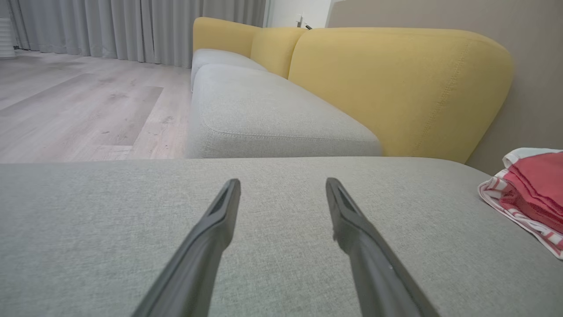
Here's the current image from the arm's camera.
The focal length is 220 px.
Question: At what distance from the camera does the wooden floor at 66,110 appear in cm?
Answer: 116.6 cm

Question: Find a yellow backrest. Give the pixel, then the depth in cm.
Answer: 396,88, 68.8 cm

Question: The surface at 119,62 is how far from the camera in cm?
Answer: 254.7 cm

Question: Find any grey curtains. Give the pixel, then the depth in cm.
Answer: 132,26, 261.6 cm

